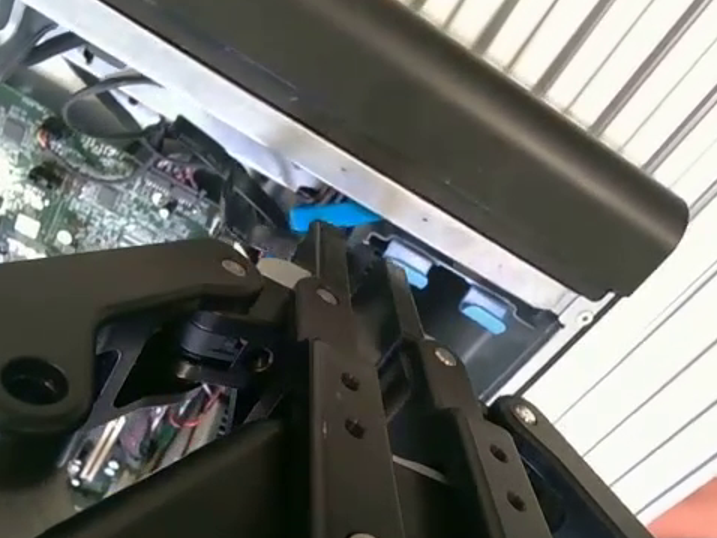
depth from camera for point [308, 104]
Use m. 0.161 meters
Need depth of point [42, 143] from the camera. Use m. 0.320 meters
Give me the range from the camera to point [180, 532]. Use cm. 6.4 centimeters
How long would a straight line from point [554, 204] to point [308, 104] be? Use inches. 2.9 inches
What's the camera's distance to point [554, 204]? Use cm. 17.2 centimeters
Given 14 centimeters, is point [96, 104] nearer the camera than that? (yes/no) No
